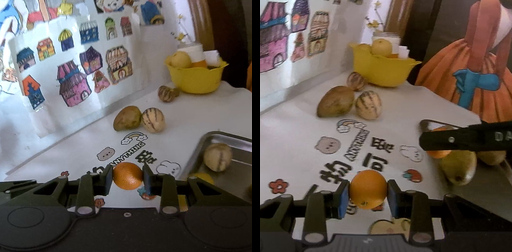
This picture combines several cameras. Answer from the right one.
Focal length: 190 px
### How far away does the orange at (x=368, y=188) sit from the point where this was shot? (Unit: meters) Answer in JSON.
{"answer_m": 0.132}

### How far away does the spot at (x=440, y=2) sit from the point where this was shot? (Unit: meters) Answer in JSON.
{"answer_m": 0.680}

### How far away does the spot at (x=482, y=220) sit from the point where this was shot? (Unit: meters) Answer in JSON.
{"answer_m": 0.065}

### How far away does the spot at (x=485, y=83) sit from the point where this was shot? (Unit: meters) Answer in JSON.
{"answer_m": 0.810}

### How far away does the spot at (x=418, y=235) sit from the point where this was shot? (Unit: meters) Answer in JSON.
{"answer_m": 0.059}

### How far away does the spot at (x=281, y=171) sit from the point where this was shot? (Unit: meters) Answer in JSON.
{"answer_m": 0.181}

